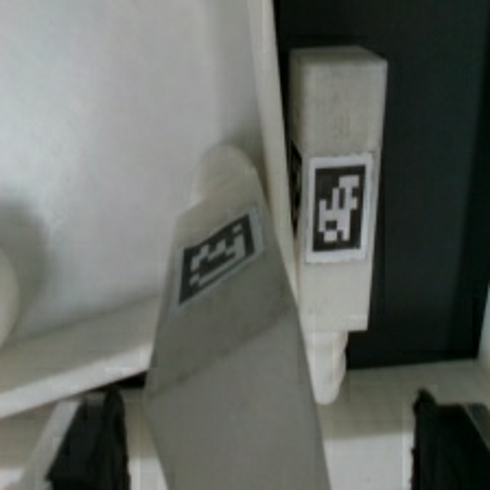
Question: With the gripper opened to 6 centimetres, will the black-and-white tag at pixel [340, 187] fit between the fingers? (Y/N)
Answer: Y.

